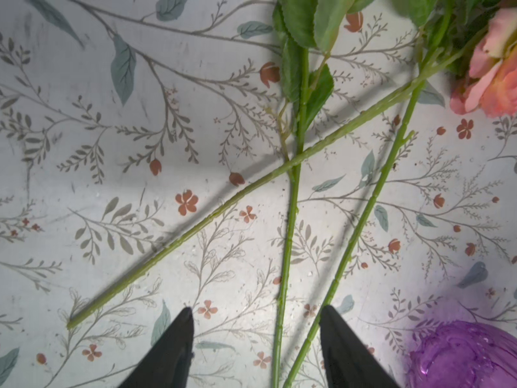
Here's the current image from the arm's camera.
[request] Placing a thin print of this photo face up on a lightbox and looking down, which side would the green stem seen at (399,94) appear on: right or left?
[reply] right
[request] To place a cup beside the pink rose seen at (509,91) on the side away from the green stem seen at (399,94), should it go left or right of the pink rose seen at (509,91) in the image?
[reply] right
